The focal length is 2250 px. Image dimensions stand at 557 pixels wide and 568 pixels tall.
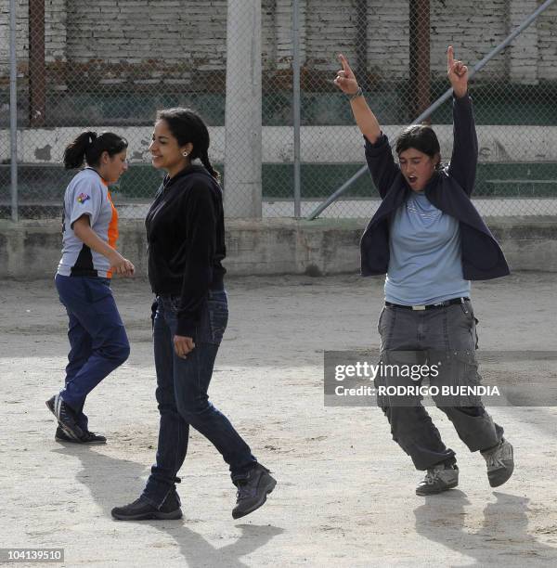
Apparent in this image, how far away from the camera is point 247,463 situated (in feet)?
28.8

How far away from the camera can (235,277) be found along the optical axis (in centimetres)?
2317

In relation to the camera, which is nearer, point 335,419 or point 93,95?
point 335,419

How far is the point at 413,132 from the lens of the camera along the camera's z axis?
9.17 m

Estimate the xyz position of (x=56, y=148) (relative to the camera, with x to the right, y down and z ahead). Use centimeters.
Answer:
(-316, -192, 3205)

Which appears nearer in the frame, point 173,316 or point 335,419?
point 173,316

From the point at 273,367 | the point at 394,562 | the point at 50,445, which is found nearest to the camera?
the point at 394,562

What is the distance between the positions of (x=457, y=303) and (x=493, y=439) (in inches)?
23.4

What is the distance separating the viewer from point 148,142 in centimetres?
3260

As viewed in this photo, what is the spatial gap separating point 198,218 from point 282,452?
9.10ft

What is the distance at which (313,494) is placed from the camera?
9.33 meters

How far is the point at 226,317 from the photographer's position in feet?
28.1

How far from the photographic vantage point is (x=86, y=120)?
35.0m

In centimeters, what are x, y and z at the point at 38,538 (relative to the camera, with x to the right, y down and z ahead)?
(-86, 92, 811)

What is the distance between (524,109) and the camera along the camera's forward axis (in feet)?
124

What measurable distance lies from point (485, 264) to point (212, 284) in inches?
48.4

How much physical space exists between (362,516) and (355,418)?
11.3 feet

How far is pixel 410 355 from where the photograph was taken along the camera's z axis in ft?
30.3

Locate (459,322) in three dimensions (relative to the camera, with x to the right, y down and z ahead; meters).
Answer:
(0.74, 0.16, 9.14)

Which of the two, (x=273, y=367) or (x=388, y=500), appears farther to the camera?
(x=273, y=367)

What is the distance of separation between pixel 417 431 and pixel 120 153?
2.77 m

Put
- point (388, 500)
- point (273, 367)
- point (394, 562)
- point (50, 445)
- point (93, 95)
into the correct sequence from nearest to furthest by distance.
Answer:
point (394, 562)
point (388, 500)
point (50, 445)
point (273, 367)
point (93, 95)

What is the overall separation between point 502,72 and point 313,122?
5811mm
